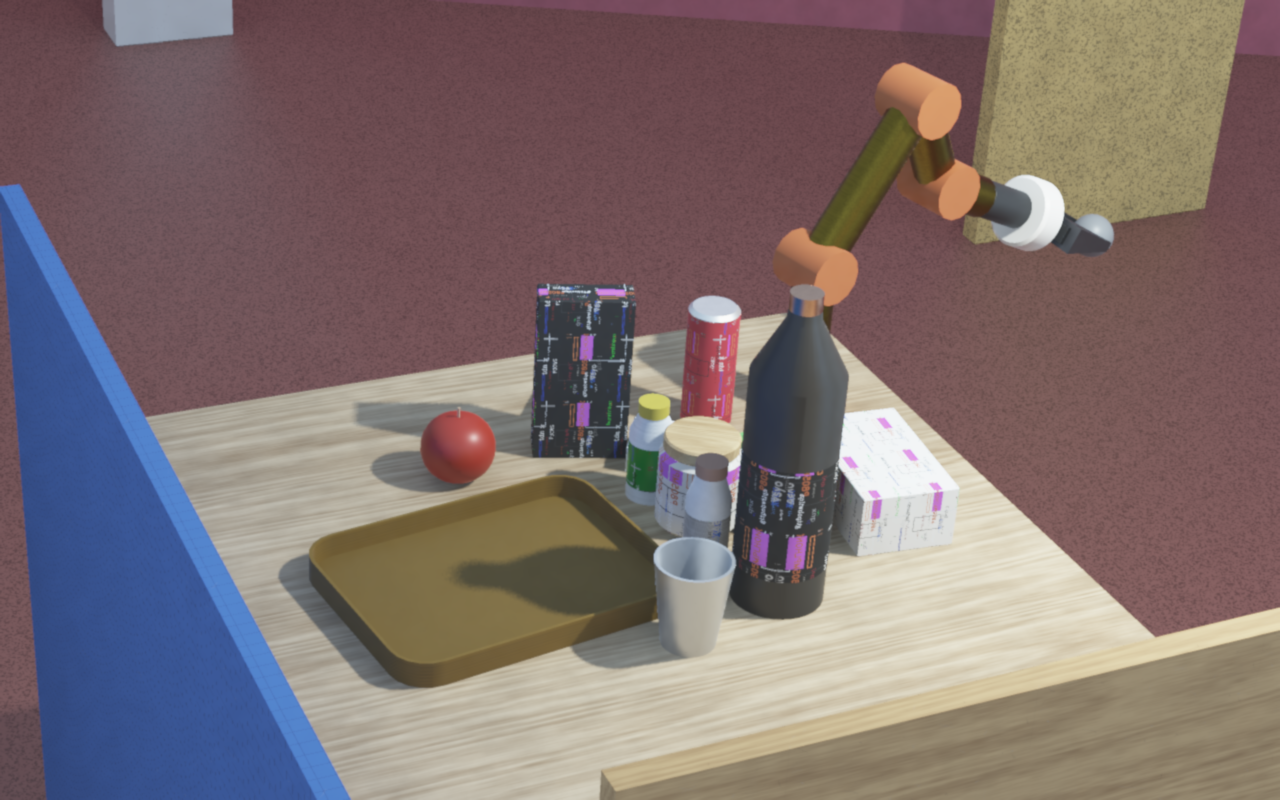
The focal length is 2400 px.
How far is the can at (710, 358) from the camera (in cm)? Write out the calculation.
Actual span ≈ 5.3 cm
Edge pixels: (685, 356), (736, 361)
Span in the image = √((736 - 685)² + (361 - 356)²) = 51 px
Depth = focal length · actual span / span in the image = 2400 · 5.3 / 51 = 249.4 cm
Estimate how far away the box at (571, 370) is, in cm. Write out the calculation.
Actual span ≈ 9.6 cm
Edge pixels: (534, 369), (631, 373)
Span in the image = √((631 - 534)² + (373 - 369)²) = 97 px
Depth = focal length · actual span / span in the image = 2400 · 9.6 / 97 = 237.5 cm
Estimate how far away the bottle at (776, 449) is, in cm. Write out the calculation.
Actual span ≈ 8.6 cm
Edge pixels: (742, 446), (839, 457)
Span in the image = √((839 - 742)² + (457 - 446)²) = 98 px
Depth = focal length · actual span / span in the image = 2400 · 8.6 / 98 = 210.6 cm
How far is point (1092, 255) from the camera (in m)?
2.70
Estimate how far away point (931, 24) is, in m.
5.69
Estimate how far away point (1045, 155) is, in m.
4.66
